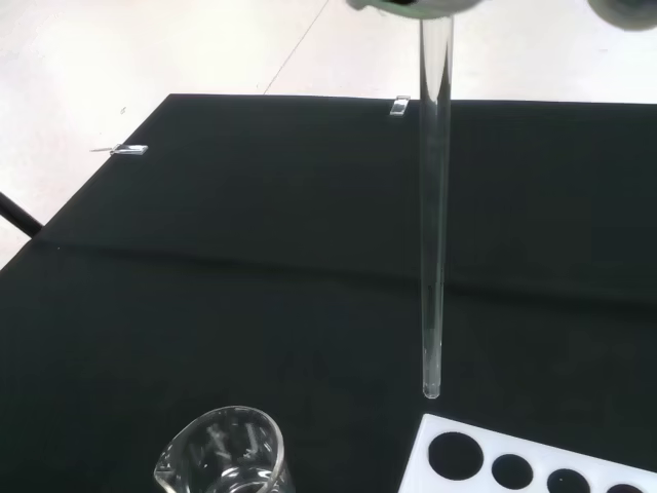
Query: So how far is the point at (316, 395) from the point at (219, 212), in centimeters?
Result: 27.7 cm
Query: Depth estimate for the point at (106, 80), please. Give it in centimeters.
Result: 218.1 cm
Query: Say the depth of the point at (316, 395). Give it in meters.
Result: 0.489 m
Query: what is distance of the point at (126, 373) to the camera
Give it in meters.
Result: 0.529 m
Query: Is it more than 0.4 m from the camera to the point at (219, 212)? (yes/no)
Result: yes
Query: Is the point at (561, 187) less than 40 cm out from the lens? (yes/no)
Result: no
